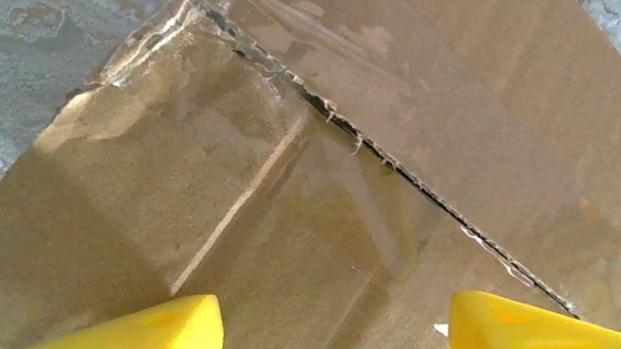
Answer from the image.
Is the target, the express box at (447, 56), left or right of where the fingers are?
Right
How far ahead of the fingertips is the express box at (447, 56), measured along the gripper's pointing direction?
0.029 meters
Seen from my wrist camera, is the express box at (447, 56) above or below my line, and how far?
0.042 meters up
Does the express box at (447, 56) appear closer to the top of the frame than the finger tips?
Yes
